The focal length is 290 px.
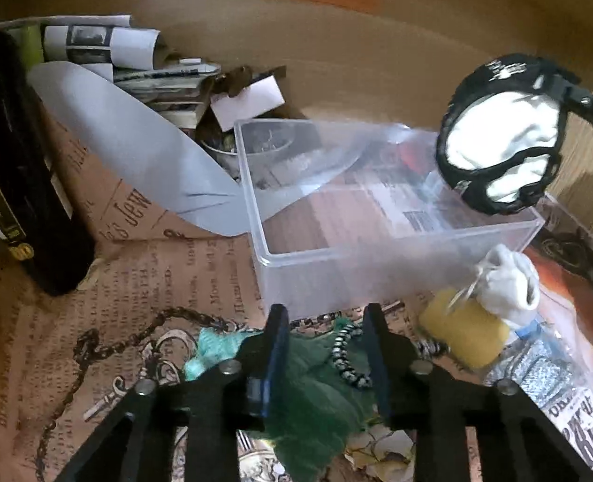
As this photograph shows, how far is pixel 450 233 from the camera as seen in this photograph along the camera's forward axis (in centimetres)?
16.3

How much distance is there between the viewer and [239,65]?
300mm

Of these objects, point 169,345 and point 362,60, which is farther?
point 362,60

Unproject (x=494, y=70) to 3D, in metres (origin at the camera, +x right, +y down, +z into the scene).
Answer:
(0.125, -0.113, 0.129)

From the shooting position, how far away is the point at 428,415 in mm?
55

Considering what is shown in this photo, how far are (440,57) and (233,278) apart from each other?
1.306 feet

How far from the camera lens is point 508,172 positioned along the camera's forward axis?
0.154 m

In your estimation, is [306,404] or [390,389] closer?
[390,389]

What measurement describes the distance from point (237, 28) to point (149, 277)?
0.930ft

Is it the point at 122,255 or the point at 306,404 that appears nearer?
the point at 306,404

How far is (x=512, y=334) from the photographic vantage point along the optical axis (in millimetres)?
188

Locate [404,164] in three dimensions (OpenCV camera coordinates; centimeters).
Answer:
(12.9, -9.4, 32.4)

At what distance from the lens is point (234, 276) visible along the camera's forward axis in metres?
0.215

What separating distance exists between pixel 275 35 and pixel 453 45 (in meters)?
0.256

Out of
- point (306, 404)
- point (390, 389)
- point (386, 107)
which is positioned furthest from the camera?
point (386, 107)

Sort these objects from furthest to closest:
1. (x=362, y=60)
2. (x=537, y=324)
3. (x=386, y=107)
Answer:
(x=386, y=107), (x=362, y=60), (x=537, y=324)

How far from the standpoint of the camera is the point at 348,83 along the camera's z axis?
0.339 meters

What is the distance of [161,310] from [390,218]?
230 millimetres

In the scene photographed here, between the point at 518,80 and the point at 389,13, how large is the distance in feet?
0.778

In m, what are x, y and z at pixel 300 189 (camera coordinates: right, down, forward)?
(0.003, -0.053, 0.296)

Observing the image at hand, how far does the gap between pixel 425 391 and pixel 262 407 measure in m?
0.044

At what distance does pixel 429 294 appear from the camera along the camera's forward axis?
216 mm

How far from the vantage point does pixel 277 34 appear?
0.918 feet
